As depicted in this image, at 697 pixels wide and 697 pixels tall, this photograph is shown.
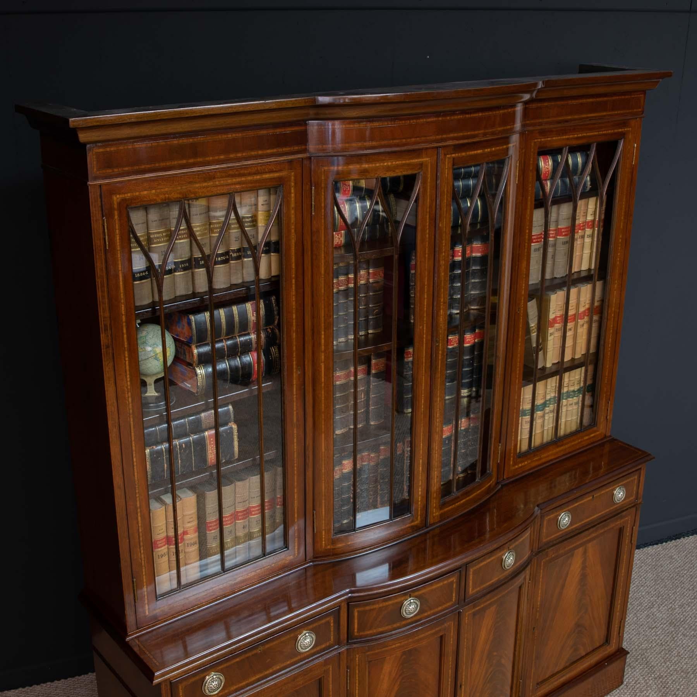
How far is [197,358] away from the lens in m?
1.89

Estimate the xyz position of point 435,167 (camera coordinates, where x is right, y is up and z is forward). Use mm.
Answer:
(198, 414, 1992)

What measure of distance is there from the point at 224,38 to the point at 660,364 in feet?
7.09

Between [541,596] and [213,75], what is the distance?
5.73 feet

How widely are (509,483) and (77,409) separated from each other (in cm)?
128

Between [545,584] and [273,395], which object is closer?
[273,395]

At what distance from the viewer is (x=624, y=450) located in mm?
2762

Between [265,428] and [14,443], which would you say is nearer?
[265,428]

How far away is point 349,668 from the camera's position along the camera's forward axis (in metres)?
2.18

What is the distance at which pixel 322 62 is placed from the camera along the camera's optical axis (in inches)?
94.3

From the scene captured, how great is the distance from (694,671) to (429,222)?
1.96 meters

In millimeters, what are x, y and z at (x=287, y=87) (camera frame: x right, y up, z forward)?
(-166, 709, 2365)

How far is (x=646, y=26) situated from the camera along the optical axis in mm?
2922

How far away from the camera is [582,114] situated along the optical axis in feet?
7.54

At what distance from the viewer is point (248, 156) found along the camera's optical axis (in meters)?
1.77

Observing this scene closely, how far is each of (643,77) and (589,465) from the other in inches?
45.2

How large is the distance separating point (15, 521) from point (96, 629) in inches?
20.8

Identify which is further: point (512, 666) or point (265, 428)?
point (512, 666)

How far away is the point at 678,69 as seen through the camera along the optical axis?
9.95ft

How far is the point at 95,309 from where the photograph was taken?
1.71m

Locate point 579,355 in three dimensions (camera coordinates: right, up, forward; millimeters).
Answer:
(702, -22, 2643)
